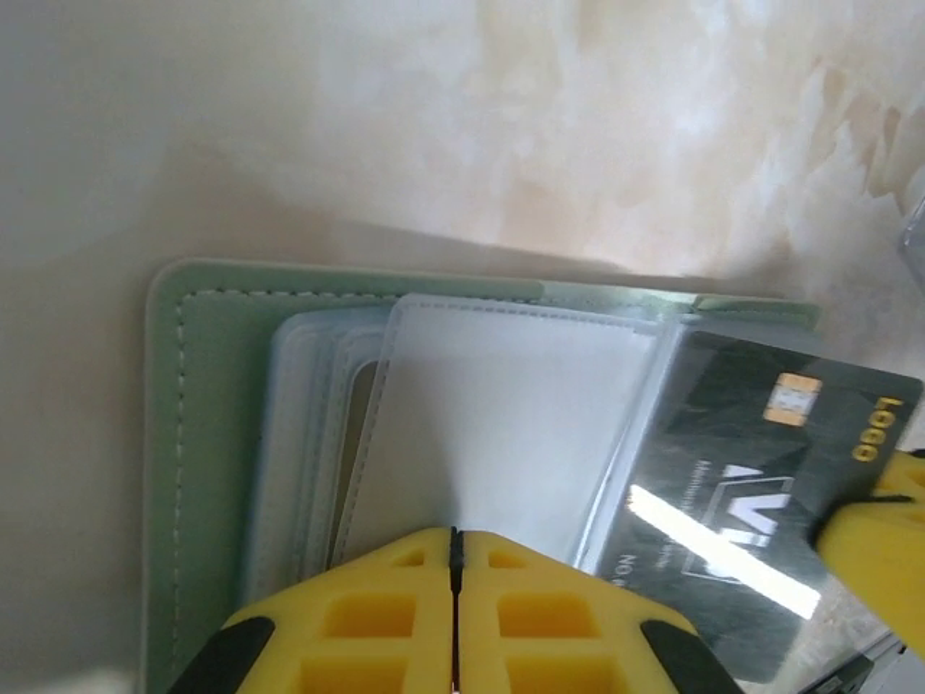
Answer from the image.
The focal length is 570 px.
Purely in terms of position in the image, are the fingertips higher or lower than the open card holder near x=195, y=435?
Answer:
The fingertips are lower in the image.
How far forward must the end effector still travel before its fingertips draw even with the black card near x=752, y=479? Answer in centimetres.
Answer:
About 3.0 cm along the axis.
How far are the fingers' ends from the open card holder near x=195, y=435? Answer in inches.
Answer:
Approximately 1.9 in.
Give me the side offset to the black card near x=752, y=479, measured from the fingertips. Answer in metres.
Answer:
0.064 m right, roughly.
